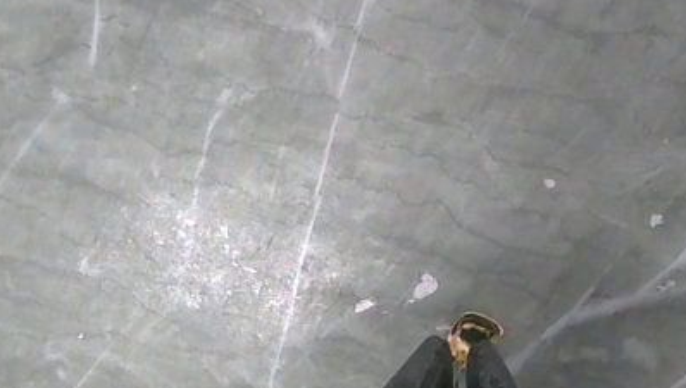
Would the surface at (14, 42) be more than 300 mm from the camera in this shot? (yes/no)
No.
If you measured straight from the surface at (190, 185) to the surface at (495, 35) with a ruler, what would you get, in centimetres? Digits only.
6.7
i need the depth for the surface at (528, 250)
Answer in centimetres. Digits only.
14.8
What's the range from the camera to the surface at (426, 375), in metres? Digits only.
0.117
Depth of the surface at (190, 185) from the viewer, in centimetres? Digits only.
15.7
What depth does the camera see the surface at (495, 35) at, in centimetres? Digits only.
14.1
